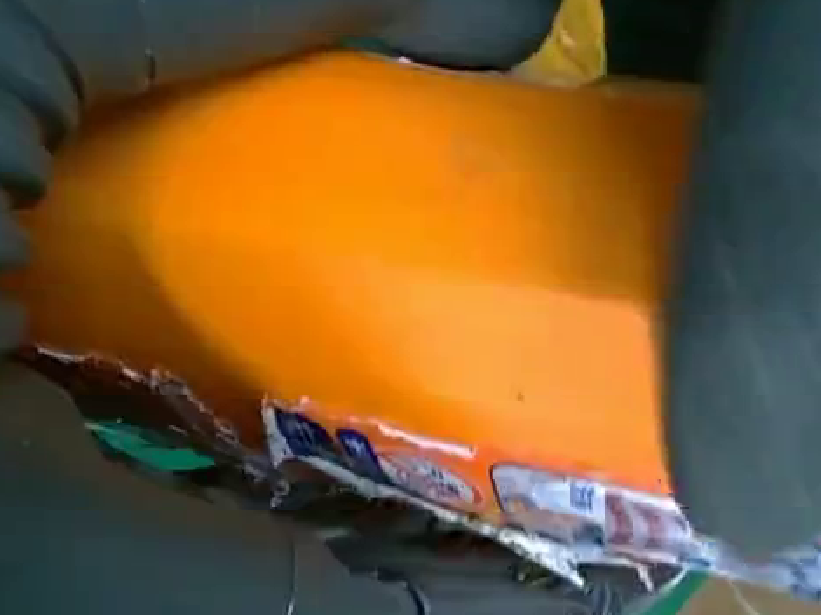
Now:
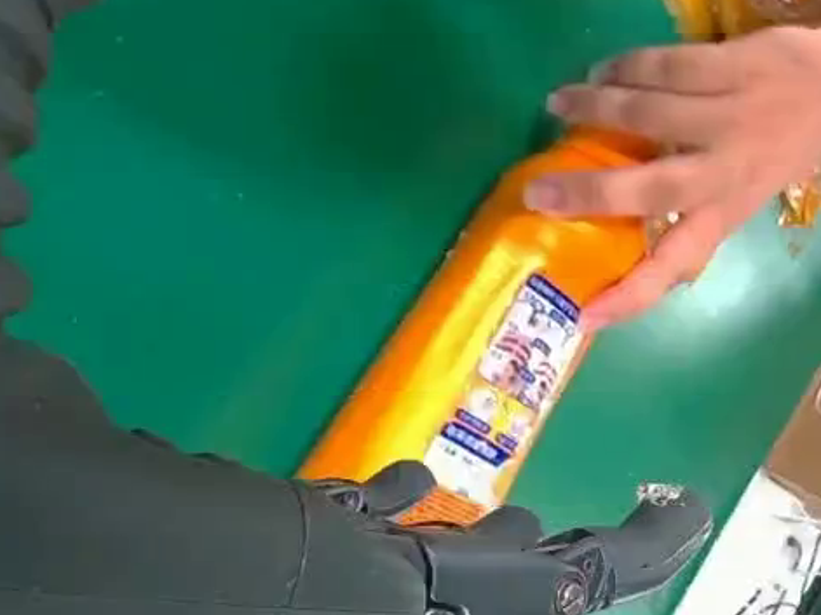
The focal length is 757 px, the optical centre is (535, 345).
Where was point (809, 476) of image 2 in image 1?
out of view
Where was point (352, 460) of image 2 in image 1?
out of view
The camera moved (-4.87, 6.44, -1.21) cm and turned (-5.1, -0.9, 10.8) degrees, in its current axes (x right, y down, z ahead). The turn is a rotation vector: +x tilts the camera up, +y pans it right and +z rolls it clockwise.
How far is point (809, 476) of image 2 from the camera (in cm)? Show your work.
Same point in image 1: out of view, so can't triangulate
Depth ≈ 76.2 cm
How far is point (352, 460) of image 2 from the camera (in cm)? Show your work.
Same point in image 1: out of view, so can't triangulate
Depth ≈ 31.3 cm
